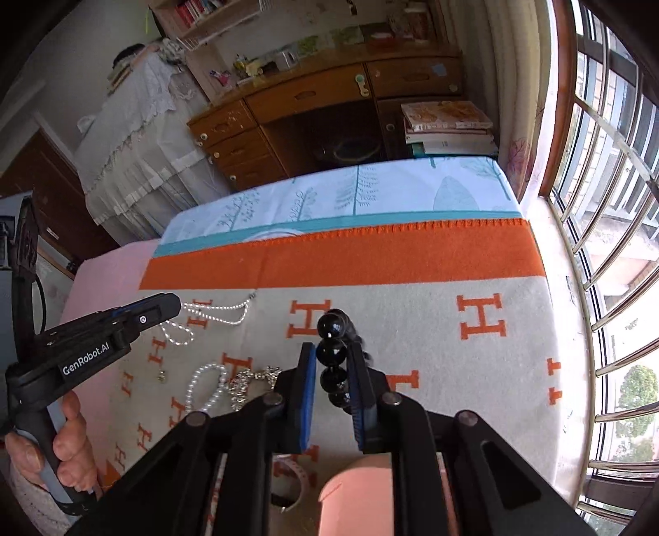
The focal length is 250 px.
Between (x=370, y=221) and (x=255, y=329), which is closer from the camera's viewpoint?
(x=255, y=329)

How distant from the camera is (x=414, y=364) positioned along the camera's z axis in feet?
0.680

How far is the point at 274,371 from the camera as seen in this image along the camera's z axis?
0.805 feet

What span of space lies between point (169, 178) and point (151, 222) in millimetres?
446

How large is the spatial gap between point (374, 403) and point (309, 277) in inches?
8.72

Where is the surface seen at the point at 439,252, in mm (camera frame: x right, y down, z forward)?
(117, -34, 251)

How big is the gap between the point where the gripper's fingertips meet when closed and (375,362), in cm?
10.5

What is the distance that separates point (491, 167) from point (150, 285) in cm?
63.0

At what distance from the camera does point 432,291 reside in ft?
0.765

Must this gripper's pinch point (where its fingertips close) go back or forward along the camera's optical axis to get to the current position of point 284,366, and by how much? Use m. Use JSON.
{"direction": "forward", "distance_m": 0.117}

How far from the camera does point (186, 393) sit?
26.7cm

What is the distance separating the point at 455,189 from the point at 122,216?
2.057m

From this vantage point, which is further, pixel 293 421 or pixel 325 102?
pixel 325 102

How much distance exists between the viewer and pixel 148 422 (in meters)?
0.262

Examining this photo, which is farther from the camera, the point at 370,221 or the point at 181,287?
the point at 181,287

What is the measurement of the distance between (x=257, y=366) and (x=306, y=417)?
202 mm

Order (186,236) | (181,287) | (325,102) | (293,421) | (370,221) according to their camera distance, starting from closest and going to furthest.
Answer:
(293,421) < (370,221) < (181,287) < (186,236) < (325,102)

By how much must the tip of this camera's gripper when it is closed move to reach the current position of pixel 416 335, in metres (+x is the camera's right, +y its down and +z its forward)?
(0.078, 0.010, 0.091)

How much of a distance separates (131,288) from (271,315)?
73.3cm

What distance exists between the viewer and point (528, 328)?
0.595 feet

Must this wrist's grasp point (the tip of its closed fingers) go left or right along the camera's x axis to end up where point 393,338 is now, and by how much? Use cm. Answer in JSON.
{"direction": "right", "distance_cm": 5.8}

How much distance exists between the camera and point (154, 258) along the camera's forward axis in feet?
1.475

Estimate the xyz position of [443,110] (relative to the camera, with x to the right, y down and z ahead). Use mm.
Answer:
(334, -513, 558)

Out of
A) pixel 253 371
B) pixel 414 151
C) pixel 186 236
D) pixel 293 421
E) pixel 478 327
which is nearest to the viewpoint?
pixel 293 421

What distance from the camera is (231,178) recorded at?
117.5cm

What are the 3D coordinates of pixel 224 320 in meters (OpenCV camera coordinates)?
(-0.135, 0.046, 0.300)

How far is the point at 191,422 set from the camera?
0.061 meters
